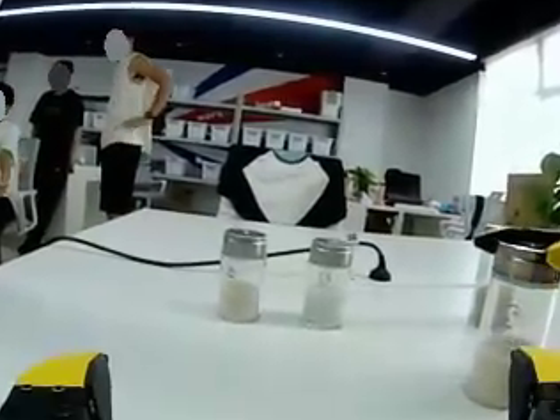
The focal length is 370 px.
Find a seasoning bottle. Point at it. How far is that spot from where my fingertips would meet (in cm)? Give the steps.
Where the fingertips would meet: pixel (306, 336), depth ≈ 12.4 cm
Seasoning bottle: pixel (243, 245), depth ≈ 34.9 cm
Forward = object depth - fingertip depth = 34.9 - 12.4 = 22.5 cm
Right of the fingertips ≈ -6.4 cm
Down from the fingertips ≈ -0.1 cm
Total distance = √(forward² + right² + down²) = √(22.5² + (-6.4)² + (-0.1)²) = 23.4 cm
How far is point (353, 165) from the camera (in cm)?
506.2
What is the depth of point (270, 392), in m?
0.232
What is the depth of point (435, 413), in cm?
21.7
